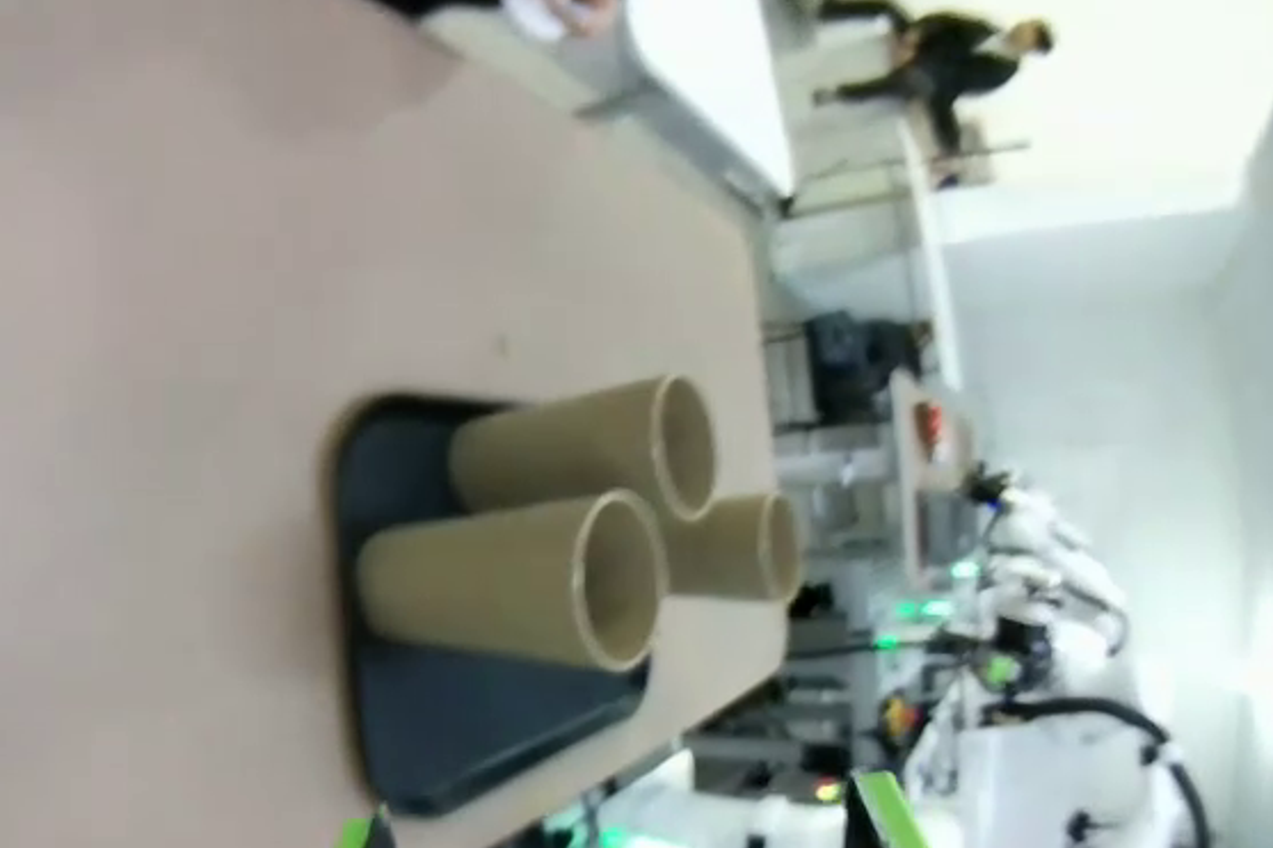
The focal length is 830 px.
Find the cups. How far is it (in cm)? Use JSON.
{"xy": [524, 584], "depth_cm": 38.1}
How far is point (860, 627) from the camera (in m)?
2.48
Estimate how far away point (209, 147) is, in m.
0.39
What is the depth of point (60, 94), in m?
0.31
